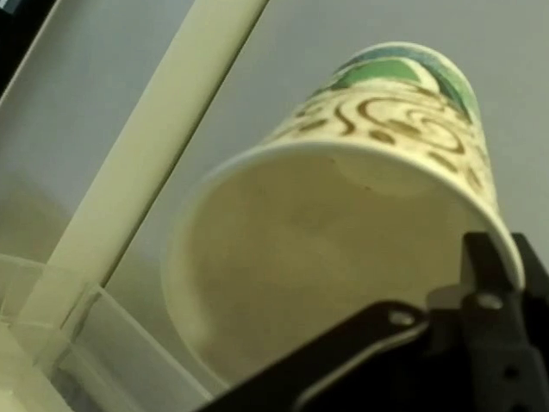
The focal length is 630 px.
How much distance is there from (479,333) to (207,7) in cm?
66.4

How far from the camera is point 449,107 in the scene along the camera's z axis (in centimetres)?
17.9

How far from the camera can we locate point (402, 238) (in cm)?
20.6

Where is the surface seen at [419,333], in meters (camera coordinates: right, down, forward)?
(0.026, 0.023, 0.113)

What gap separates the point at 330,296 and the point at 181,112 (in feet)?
1.916

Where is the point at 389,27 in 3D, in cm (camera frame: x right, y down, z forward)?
(11.4, -17.7, 61.5)

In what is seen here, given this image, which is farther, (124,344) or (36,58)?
(36,58)

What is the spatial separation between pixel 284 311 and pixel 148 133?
22.69 inches

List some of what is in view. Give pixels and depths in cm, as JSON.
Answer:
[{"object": "cup", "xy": [392, 101], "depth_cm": 16.7}]

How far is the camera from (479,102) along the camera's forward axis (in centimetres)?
53.7

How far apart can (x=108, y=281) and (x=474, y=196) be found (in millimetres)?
700

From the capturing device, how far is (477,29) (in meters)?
0.554

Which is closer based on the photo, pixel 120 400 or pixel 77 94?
pixel 120 400

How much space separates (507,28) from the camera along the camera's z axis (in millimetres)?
535

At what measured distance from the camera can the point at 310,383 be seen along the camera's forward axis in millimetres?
100

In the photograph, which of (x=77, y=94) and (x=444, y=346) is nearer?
(x=444, y=346)

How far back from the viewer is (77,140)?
2.520 ft

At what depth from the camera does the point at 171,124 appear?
757 millimetres
